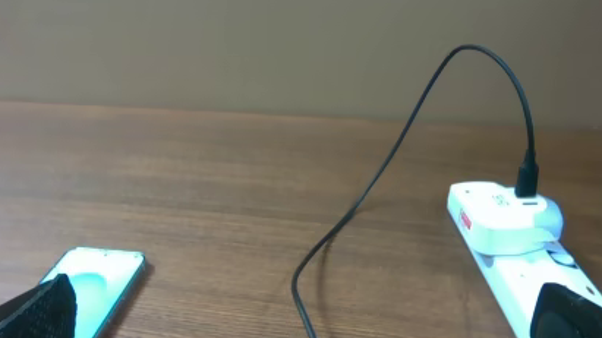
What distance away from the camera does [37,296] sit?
0.278 feet

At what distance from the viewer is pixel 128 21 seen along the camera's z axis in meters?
0.616

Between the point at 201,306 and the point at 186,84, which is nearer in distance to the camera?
the point at 201,306

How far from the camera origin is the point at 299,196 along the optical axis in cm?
47.3

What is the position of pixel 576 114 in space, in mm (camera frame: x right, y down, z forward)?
(352, -69, 597)

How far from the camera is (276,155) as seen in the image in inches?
21.53

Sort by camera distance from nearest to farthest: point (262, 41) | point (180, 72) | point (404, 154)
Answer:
point (404, 154) → point (262, 41) → point (180, 72)

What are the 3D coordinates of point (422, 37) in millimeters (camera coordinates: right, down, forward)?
(150, -162, 573)

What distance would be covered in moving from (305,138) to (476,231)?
0.905 feet

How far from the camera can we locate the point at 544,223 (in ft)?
1.129

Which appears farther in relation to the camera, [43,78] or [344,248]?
[43,78]

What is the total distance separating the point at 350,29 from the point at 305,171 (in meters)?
0.197

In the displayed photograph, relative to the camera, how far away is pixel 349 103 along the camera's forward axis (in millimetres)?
632

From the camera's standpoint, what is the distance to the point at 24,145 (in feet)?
1.887

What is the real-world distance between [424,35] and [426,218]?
25.0 centimetres

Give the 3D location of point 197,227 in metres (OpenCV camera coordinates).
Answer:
(-0.092, 0.051, 0.429)

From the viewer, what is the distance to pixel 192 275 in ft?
1.237

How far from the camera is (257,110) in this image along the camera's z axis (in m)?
0.658

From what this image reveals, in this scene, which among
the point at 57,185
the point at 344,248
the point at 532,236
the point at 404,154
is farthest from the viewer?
the point at 404,154

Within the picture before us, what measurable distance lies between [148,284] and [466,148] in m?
0.380

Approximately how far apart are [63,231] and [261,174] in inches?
7.66

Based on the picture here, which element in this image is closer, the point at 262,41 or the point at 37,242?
the point at 37,242

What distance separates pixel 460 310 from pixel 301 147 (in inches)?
10.98
